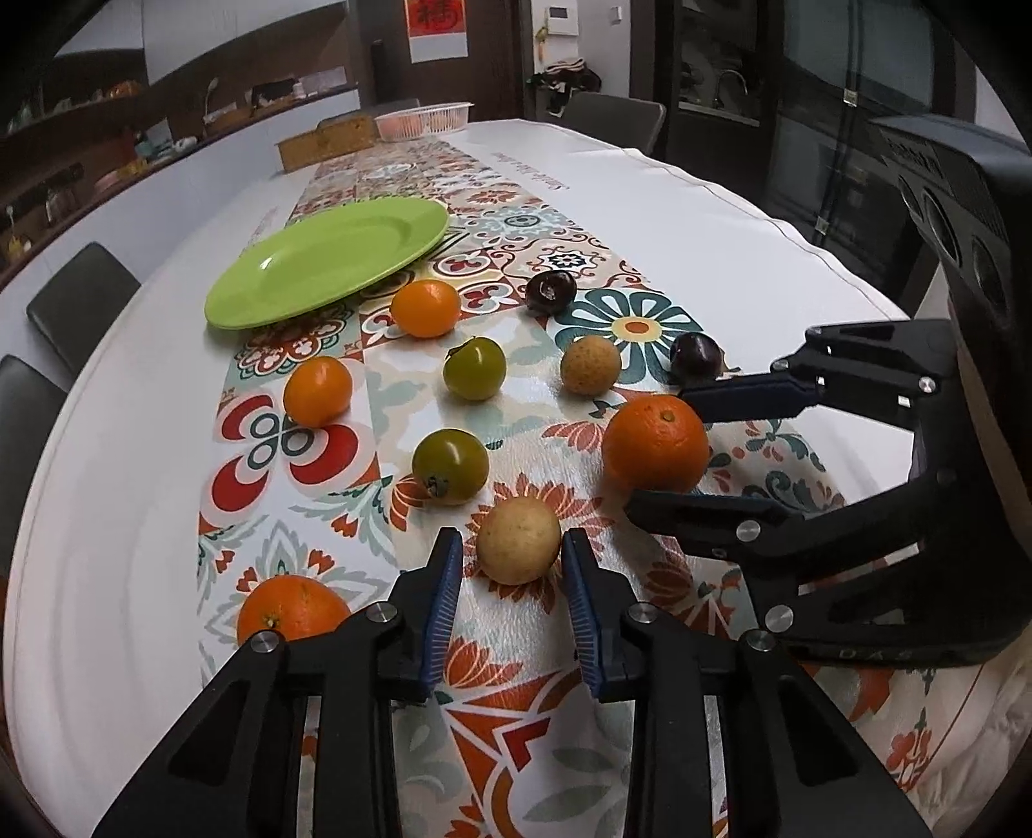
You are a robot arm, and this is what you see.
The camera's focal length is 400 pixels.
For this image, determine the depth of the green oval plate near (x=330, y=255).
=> 11.5 inches
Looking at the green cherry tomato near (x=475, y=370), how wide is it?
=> 1.1 inches
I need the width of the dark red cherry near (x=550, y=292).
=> 1.1 inches
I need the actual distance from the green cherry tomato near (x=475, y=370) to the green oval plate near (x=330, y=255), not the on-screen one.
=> 9.1 inches
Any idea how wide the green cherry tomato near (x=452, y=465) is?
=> 1.0 inches
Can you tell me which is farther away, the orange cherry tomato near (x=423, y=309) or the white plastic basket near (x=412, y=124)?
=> The white plastic basket
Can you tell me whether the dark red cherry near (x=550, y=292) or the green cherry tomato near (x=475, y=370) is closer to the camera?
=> The green cherry tomato
